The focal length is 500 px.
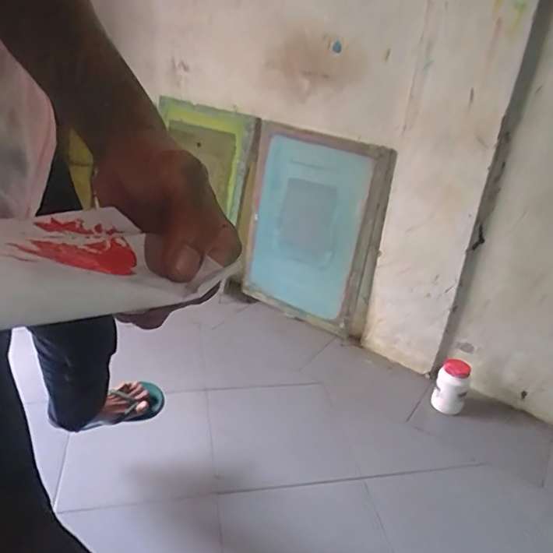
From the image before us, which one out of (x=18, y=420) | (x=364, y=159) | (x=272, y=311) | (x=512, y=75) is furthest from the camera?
(x=272, y=311)

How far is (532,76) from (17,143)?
48.04 inches

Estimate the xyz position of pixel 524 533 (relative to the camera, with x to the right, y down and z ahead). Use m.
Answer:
(0.650, 0.675, 1.306)

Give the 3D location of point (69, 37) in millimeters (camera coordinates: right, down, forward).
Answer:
(-139, -161, 336)

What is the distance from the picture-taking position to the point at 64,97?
0.334 metres

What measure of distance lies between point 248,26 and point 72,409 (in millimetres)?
1380

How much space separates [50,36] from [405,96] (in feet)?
4.288

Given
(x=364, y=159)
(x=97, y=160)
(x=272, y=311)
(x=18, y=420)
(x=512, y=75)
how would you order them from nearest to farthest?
(x=97, y=160)
(x=18, y=420)
(x=512, y=75)
(x=364, y=159)
(x=272, y=311)

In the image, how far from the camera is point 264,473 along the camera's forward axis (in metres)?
1.449

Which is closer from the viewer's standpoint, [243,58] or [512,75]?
[512,75]

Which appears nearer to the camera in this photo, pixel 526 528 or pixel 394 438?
pixel 526 528

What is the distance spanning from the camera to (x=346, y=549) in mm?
1252

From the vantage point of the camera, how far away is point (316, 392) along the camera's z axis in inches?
72.31

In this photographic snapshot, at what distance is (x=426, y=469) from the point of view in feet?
4.998

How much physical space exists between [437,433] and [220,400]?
70.9cm

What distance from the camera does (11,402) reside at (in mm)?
642

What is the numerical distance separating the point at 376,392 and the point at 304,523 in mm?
605

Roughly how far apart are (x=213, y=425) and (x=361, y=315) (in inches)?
27.04

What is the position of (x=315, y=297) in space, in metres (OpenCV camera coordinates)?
(0.151, 0.079, 1.907)

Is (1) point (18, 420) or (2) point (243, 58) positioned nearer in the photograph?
(1) point (18, 420)

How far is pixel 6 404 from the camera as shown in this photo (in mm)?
630

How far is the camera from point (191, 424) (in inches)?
58.64

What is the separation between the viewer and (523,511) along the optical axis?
1.351m
